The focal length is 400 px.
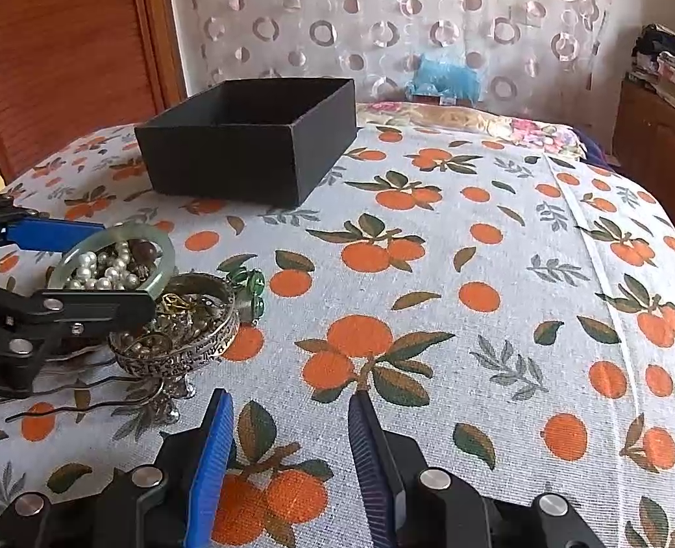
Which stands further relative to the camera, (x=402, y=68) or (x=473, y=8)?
(x=402, y=68)

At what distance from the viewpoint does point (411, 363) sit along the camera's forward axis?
16.0cm

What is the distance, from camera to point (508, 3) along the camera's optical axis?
1.52 m

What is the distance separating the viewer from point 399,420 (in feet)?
0.46

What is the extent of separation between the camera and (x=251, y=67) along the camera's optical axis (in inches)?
80.86

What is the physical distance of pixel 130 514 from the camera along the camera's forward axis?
0.06 metres

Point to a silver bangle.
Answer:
(183, 331)

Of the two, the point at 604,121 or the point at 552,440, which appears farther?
the point at 604,121

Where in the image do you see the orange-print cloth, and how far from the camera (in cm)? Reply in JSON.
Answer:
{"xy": [488, 321], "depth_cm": 17.7}

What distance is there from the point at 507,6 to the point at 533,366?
2098mm

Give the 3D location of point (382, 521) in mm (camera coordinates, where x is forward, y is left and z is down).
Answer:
(70, -11, 50)

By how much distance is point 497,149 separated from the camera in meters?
0.33

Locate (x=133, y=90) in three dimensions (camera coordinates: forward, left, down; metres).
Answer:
(1.149, 0.680, -0.653)

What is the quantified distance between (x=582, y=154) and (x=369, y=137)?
112.4 cm

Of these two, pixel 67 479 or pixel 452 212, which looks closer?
pixel 67 479

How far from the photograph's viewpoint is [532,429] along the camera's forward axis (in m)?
0.13

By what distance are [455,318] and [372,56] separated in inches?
81.89

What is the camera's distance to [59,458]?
0.12 m

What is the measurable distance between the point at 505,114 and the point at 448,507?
7.187ft
